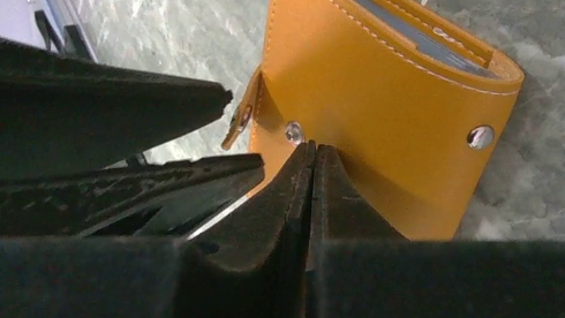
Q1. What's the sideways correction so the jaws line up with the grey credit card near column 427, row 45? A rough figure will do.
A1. right by 3 centimeters

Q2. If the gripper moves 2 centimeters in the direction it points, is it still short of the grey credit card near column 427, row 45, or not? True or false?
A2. false

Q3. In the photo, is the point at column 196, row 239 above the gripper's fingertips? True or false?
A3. false

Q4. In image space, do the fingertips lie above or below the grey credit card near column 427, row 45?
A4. below

